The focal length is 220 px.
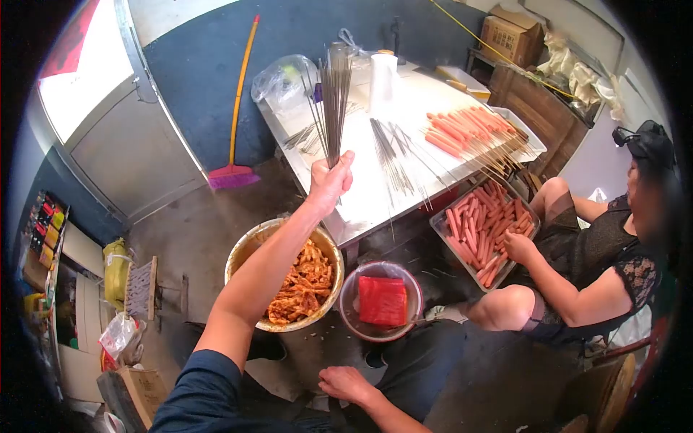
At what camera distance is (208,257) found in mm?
933

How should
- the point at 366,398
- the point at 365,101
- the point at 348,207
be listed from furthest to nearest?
the point at 365,101 > the point at 348,207 > the point at 366,398

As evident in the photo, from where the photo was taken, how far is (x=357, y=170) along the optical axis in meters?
0.517

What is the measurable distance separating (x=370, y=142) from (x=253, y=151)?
2.456ft

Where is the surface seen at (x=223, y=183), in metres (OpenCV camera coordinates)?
(-0.639, -0.206, 1.033)

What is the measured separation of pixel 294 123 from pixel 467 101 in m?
0.638

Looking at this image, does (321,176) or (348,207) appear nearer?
(321,176)

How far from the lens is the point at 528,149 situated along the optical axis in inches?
23.02

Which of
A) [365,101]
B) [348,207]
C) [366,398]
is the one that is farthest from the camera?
[365,101]

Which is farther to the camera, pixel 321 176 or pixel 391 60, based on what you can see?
pixel 391 60

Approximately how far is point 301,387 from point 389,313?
0.431 m

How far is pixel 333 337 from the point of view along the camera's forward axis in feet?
2.431

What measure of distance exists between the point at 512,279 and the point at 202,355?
2.755 feet

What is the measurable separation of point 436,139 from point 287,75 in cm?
56.7

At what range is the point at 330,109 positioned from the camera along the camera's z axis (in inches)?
14.32

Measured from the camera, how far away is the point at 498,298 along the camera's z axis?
411 mm

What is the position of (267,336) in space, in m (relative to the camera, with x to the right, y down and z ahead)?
(-0.277, 0.406, 0.681)

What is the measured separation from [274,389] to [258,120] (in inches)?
46.02

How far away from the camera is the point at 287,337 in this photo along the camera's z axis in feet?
2.255

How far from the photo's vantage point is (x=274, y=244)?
1.109 feet

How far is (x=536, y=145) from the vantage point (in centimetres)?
66.2

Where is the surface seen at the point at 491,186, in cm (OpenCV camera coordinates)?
(58.8, -14.5, 74.0)
